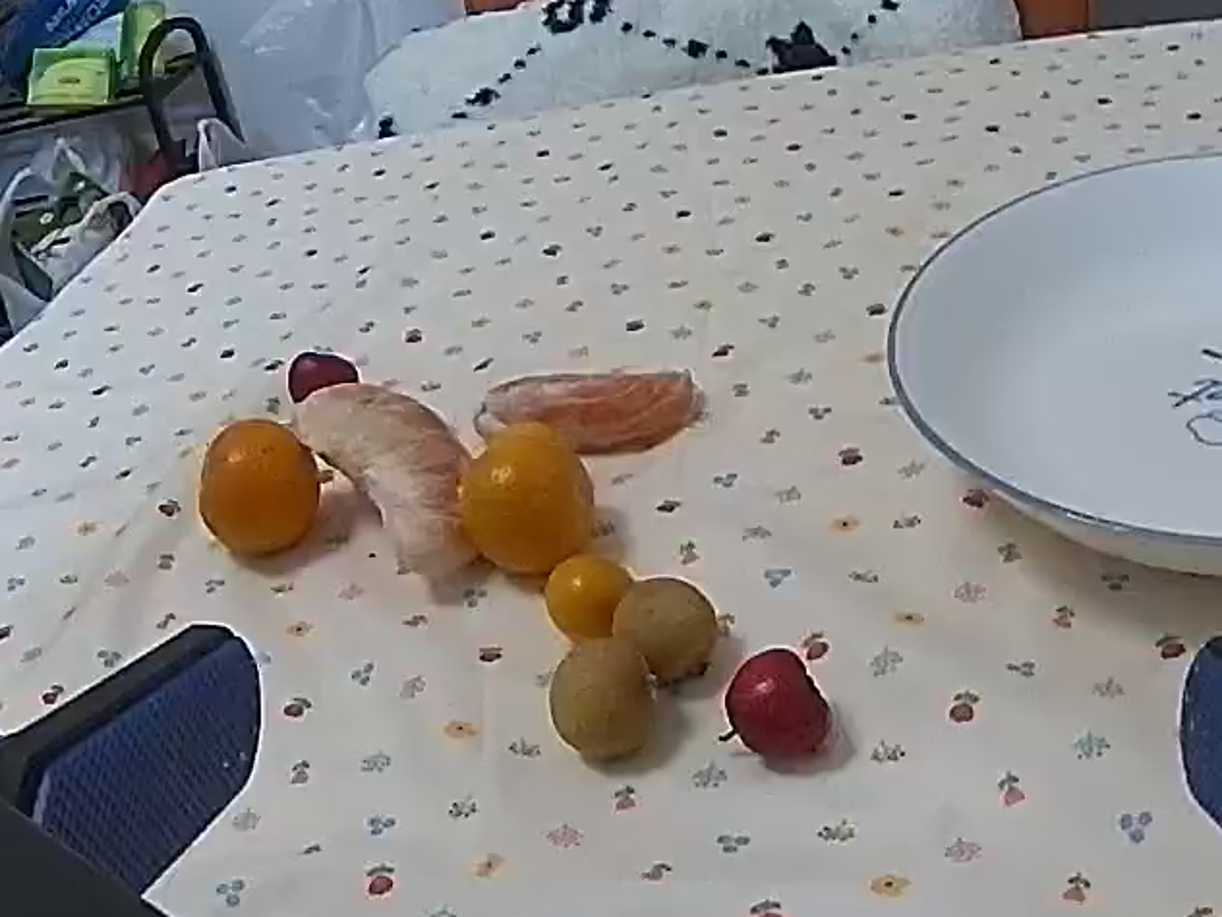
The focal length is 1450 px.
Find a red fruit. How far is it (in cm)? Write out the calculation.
Location: (776, 705)
Edges: (747, 657), (806, 762)
Size in pixels = sqrt((806 - 747)^2 + (762 - 657)^2) = 120 px
Real size: about 2.9 cm
Depth = focal length * real size / size in pixels = 1450 * 2.9 / 120 = 35.0 cm
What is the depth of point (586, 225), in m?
0.62
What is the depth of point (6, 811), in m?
0.07
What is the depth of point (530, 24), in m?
1.03
